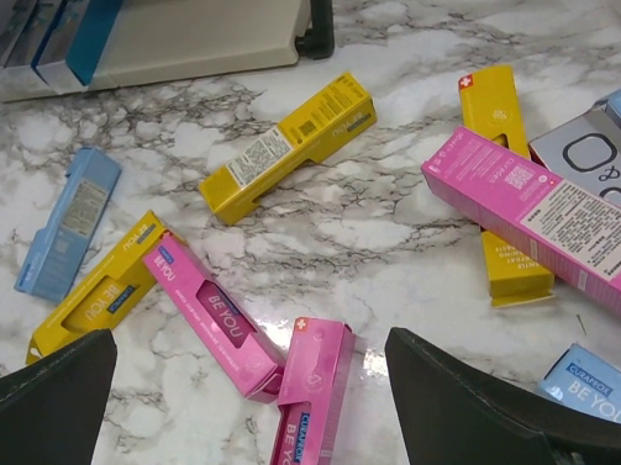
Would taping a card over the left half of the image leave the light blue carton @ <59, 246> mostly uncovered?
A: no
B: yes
A
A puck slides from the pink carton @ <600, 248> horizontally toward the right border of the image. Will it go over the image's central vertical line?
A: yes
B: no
B
